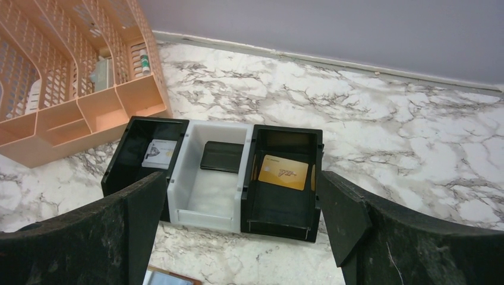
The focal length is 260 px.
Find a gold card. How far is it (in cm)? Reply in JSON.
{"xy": [284, 171], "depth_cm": 48.7}
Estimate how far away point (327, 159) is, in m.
0.50
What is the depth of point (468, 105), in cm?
53.2
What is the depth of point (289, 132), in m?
0.45
